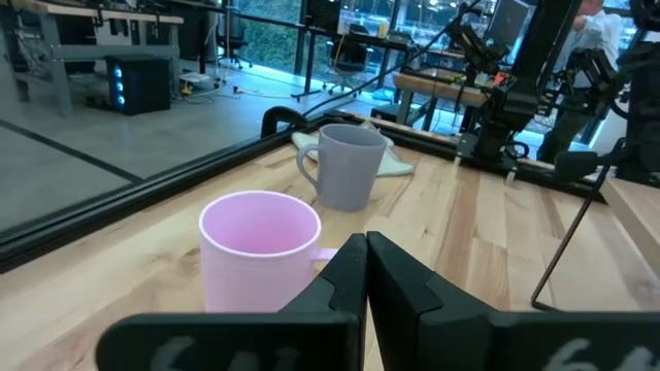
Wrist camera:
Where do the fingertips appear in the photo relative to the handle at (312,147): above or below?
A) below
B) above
A
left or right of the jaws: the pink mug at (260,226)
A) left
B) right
A
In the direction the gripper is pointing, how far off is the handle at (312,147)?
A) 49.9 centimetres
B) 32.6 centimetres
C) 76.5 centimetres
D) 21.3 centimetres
B
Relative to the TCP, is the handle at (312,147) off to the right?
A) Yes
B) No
B
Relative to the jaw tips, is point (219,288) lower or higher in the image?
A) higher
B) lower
B
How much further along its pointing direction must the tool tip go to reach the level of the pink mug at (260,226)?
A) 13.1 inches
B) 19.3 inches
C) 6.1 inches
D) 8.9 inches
C
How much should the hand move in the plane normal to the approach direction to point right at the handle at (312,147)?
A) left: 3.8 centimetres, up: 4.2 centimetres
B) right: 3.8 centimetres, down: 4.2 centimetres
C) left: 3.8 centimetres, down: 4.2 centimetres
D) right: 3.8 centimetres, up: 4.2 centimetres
C
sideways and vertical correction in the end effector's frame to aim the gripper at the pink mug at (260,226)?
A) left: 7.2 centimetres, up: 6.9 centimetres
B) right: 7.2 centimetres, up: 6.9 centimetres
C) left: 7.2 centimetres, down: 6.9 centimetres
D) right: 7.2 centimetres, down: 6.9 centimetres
C
